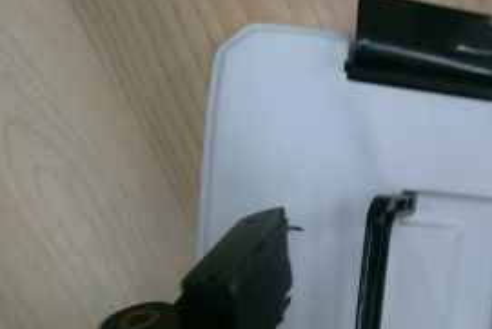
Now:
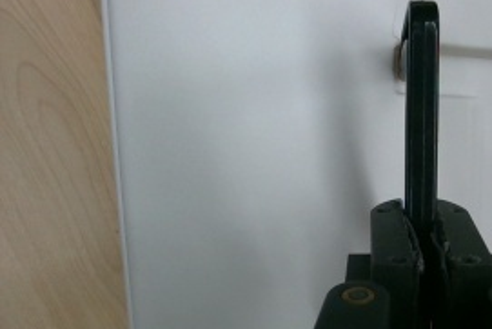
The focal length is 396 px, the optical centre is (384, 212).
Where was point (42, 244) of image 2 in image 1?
out of view
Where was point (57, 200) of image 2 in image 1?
[68, 287]
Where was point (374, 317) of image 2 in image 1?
on the gripper
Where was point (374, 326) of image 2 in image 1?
on the gripper
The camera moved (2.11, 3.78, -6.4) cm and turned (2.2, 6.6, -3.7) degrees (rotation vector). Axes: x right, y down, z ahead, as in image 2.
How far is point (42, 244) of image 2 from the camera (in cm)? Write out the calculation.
In image 1: out of view, so can't triangulate
Estimated depth ≈ 22.5 cm
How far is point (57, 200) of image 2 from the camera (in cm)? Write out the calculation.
In image 1: (68, 287)
Lens distortion: small
With the camera's turn undone = (68, 287) rotated by (-2.2, -6.6, 3.7) degrees = (-23, 287)
Shift in y = 287 − 200 = 87 px
Pixels from centre = 287 − 212 = 75 px
Depth = (focal length × move down − pixels from centre × move ahead) ÷ shift = (396 × 3.78 − 75 × (-6.4)) ÷ 87 = (1496.88 − (-480)) ÷ 87 = 1976.88 ÷ 87 = 22.7 cm
